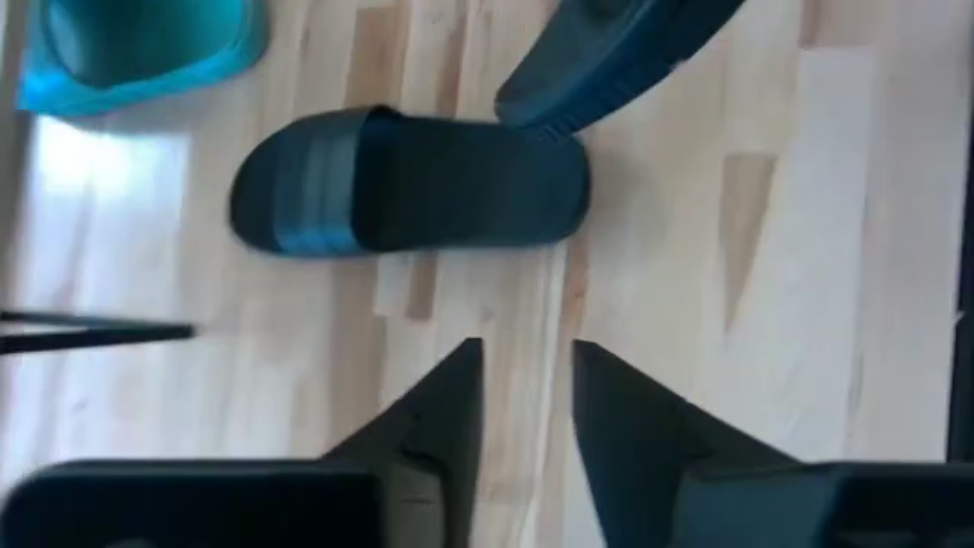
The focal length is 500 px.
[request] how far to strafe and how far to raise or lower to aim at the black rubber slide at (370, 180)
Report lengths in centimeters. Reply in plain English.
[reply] Go 9 centimeters to the left and 1 centimeter up.
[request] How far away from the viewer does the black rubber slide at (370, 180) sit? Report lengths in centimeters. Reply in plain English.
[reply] The camera is 32 centimeters from the black rubber slide at (370, 180).
